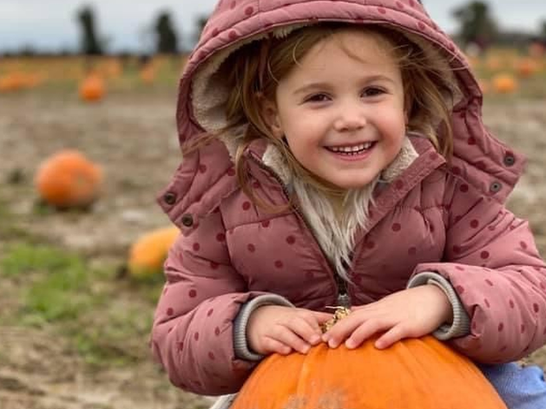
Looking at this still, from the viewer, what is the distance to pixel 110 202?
7852 mm

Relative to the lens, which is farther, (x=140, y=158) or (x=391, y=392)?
(x=140, y=158)

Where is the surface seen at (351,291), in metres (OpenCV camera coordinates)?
(0.20, 0.22, 2.56)

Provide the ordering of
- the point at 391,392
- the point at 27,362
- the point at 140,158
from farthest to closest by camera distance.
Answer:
1. the point at 140,158
2. the point at 27,362
3. the point at 391,392

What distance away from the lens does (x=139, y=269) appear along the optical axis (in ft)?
18.2

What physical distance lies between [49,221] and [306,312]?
5.16 m

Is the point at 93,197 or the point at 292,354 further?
the point at 93,197

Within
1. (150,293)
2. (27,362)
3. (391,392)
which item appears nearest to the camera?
(391,392)

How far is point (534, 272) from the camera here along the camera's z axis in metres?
2.44

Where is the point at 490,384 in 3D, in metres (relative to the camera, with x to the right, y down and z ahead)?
(0.51, 0.42, 2.37)

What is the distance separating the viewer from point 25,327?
15.5ft

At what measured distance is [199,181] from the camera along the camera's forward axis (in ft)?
8.54

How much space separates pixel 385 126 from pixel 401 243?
304mm

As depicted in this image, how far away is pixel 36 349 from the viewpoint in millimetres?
4420

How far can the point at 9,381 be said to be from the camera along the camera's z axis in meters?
4.00

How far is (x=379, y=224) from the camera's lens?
2498 mm

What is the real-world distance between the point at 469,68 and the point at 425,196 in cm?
34

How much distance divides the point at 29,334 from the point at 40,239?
2107 millimetres

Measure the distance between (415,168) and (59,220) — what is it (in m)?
5.17

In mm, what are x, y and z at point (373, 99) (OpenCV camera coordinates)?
(238, -249, 2396)

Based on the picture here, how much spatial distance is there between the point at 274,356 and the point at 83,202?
5.43 m

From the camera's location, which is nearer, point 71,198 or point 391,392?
point 391,392

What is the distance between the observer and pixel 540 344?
2.43m
